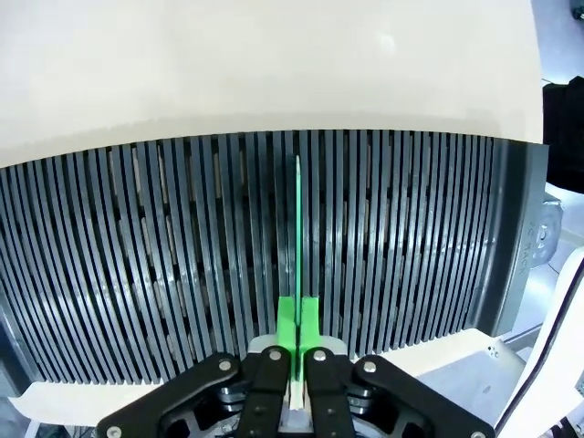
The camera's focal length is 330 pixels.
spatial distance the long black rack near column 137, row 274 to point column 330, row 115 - 16.6 centimetres
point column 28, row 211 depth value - 16.4 centimetres
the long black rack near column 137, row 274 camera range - 19.4 centimetres
